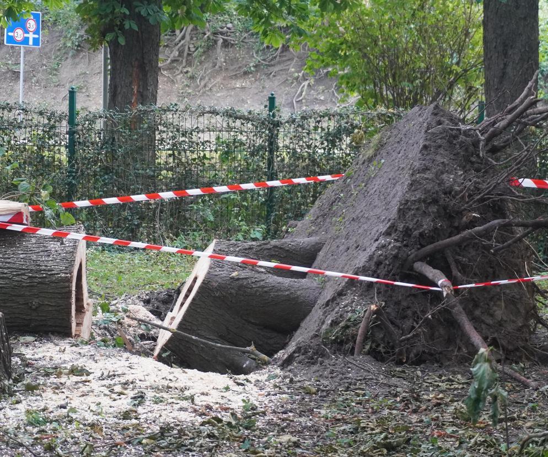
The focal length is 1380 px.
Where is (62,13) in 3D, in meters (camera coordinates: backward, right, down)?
(-61.96, -9.55, -9.67)

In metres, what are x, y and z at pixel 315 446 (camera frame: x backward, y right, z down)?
(-7.12, 0.22, 1.13)

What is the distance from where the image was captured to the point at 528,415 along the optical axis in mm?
7633

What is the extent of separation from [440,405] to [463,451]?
58.2 inches

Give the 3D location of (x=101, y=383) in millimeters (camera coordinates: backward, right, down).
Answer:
(-8797, -1105, 993)

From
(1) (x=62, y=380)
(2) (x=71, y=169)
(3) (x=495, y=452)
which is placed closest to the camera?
(3) (x=495, y=452)

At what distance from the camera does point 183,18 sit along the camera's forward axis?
77.4 feet

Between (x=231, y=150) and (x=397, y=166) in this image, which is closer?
(x=397, y=166)

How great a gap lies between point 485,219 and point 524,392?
221cm

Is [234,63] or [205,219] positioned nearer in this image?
[205,219]

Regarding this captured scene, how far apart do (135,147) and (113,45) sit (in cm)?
218

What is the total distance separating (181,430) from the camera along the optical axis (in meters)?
7.37

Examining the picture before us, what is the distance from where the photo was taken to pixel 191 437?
7255 millimetres

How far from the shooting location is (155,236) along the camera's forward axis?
70.1 feet

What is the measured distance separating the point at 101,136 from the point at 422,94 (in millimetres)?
5559

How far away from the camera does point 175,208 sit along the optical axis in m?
21.4

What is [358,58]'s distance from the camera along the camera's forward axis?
23.8m

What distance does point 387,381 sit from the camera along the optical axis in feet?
29.2

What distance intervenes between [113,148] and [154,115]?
32.2 inches

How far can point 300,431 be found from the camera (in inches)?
298

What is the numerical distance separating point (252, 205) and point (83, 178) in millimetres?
2662

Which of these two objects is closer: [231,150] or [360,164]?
[360,164]

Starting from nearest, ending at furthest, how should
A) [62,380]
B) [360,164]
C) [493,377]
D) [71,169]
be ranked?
[493,377]
[62,380]
[360,164]
[71,169]
